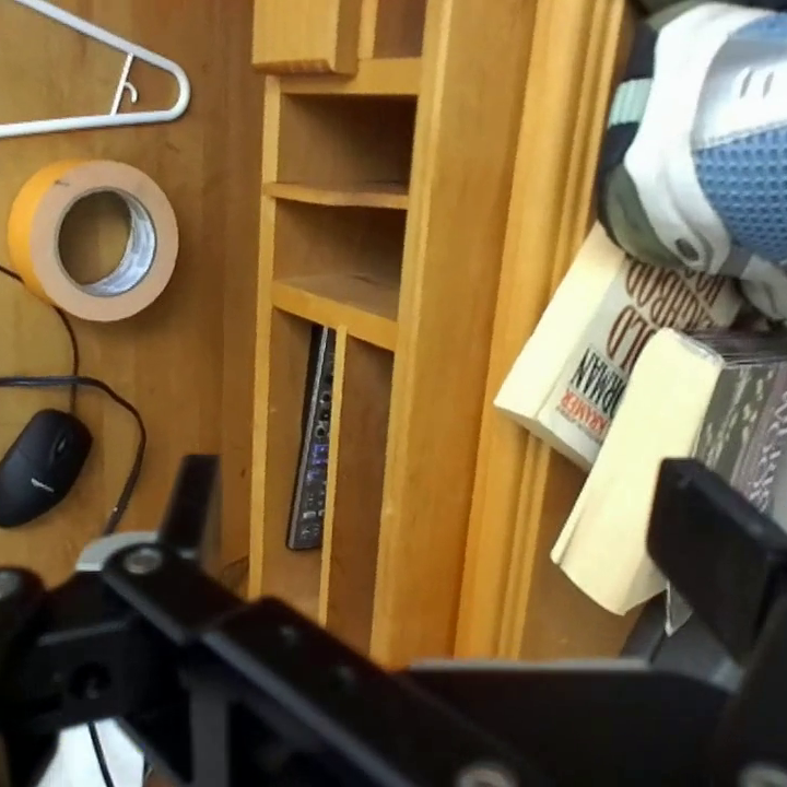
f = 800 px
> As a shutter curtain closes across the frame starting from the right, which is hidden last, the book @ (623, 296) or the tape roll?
the tape roll
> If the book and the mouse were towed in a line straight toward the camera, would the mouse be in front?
no
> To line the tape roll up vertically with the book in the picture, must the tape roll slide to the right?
yes
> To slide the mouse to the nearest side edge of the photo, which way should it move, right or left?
left
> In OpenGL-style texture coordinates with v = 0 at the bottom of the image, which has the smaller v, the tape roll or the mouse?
the mouse
